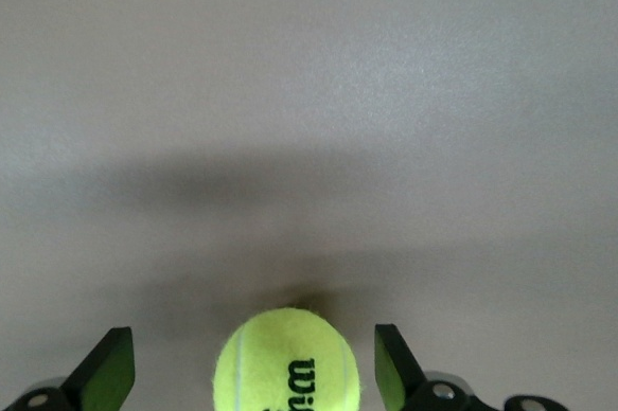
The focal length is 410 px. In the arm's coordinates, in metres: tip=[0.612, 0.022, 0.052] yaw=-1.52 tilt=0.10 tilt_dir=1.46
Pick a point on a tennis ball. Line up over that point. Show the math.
Tennis ball: at (285, 372)
Spot straight below the gripper: (259, 316)
Gap right in the image ≈ 0.012 m
Gap up in the image ≈ -0.016 m
Image right, in the arm's axes = (cos(yaw), sin(yaw)) = (cos(-1.52), sin(-1.52)) = (0.051, -0.999)
Image up, in the arm's axes = (-sin(yaw), cos(yaw)) = (0.999, 0.051)
Move = gap right × image right + gap up × image up = 0.012 × (0.051, -0.999) + (-0.016) × (0.999, 0.051) = (-0.015, -0.013) m
Target = tip + move = (0.612, 0.022) + (-0.015, -0.013) = (0.597, 0.009) m
Distance to move = √((-0.015)² + (-0.013)²) = 0.01985 m
Lined up before moving (within 0.02 m)? 0.01985 < 0.02, so yes
